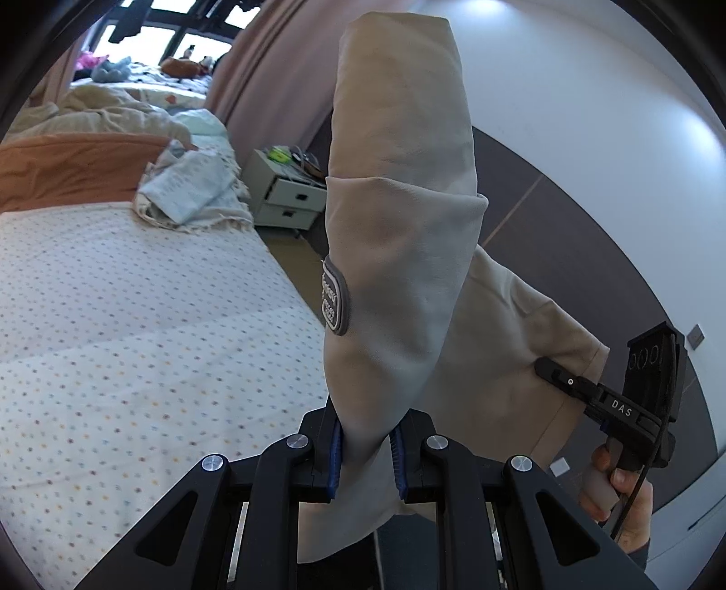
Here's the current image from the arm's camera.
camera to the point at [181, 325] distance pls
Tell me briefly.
Somewhere near 42.7 cm.

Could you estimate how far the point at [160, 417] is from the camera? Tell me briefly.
About 30.1 cm.

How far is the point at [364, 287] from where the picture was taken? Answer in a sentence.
It's 7.2 cm away.

